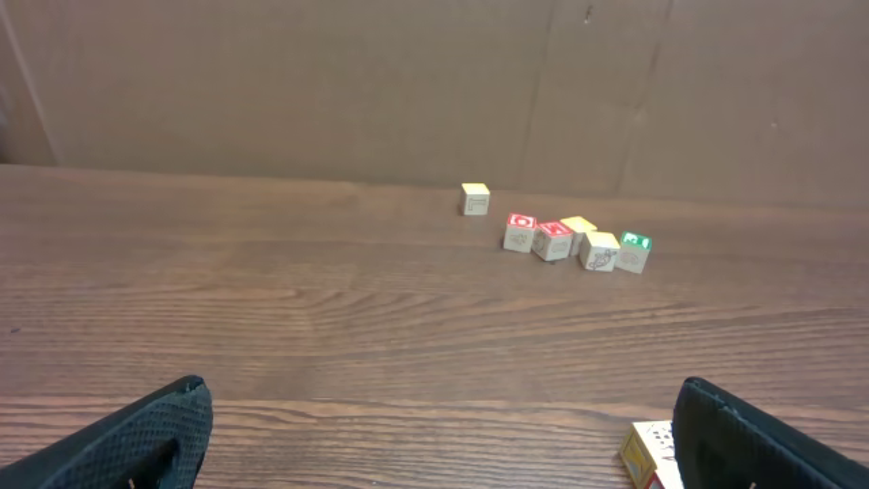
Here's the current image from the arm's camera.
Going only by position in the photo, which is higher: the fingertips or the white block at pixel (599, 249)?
The white block at pixel (599, 249).
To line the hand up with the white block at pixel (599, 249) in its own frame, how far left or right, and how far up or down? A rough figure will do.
Right: 6 inches, down: 5 inches.
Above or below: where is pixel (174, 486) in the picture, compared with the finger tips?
Below.
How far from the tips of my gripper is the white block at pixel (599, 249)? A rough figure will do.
Roughly 15 inches.
